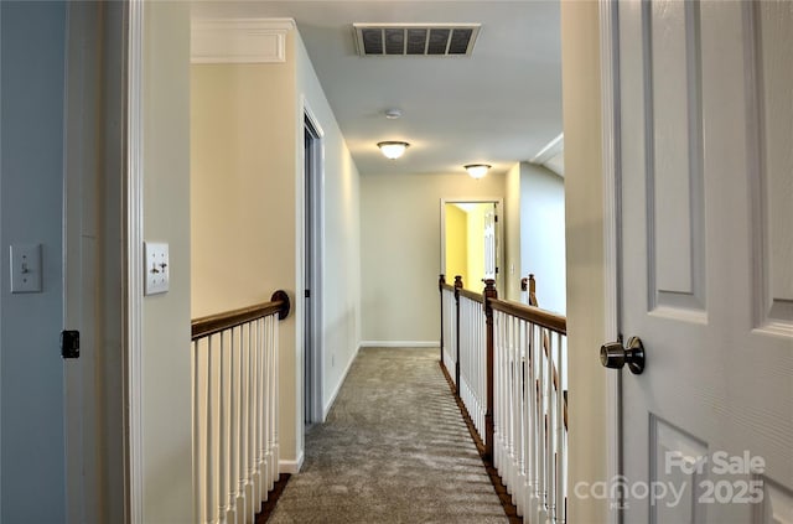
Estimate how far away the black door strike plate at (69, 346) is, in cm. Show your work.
Edge pixels: (70, 329), (70, 358)
Real size ≈ 5.6 cm
Size in the image = 358 − 329 = 29 px
Focal length ≈ 450 px
Depth = focal length × real size / size in the image = 450 × 5.6 / 29 = 86.9 cm
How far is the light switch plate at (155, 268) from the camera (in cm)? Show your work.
Edge pixels: (156, 242), (156, 294)
Real size ≈ 11.8 cm
Size in the image = 294 − 242 = 52 px
Depth = focal length × real size / size in the image = 450 × 11.8 / 52 = 102.1 cm
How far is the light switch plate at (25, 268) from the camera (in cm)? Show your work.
Edge pixels: (24, 244), (25, 293)
Real size ≈ 9.9 cm
Size in the image = √((25 − 24)² + (293 − 244)²) = 49 px
Depth = focal length × real size / size in the image = 450 × 9.9 / 49 = 90.9 cm
